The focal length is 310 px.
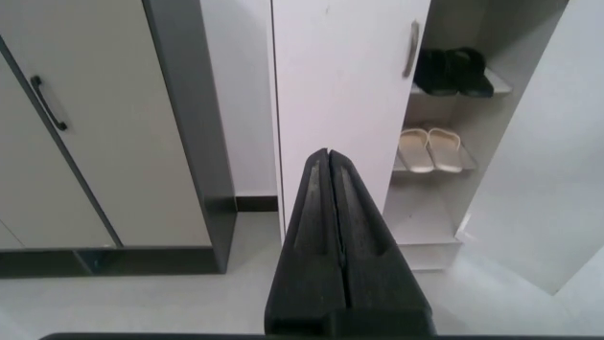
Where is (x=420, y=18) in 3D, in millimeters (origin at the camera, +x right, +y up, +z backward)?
(181, 233, -494)

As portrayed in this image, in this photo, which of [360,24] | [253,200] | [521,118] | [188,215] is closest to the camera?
[360,24]

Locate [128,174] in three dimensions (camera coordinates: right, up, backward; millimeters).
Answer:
(-368, -10, -678)

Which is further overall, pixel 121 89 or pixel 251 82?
pixel 251 82

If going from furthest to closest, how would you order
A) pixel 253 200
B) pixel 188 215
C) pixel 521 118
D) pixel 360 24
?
pixel 253 200
pixel 188 215
pixel 521 118
pixel 360 24

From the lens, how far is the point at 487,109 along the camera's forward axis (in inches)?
27.71

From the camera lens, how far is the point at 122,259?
0.896m

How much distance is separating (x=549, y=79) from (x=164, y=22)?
25.86 inches

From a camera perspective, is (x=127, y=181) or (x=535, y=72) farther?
(x=127, y=181)

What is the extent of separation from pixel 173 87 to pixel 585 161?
28.93 inches

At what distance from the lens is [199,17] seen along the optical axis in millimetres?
709

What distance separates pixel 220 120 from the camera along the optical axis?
89.0cm

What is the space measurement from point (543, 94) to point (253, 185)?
784mm

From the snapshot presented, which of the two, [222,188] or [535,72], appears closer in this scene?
[535,72]

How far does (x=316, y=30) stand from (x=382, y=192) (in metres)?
0.379

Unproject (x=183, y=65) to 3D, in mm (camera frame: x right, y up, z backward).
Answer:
(-228, 200, -616)

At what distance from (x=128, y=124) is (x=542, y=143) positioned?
2.541 feet

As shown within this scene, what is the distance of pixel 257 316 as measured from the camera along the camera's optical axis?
0.835 m

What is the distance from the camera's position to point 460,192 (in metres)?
0.821

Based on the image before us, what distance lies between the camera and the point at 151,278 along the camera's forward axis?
912mm

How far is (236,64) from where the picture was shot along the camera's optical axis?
80.3 cm

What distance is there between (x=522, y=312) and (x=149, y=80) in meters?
1.057

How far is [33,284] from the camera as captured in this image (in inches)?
35.70
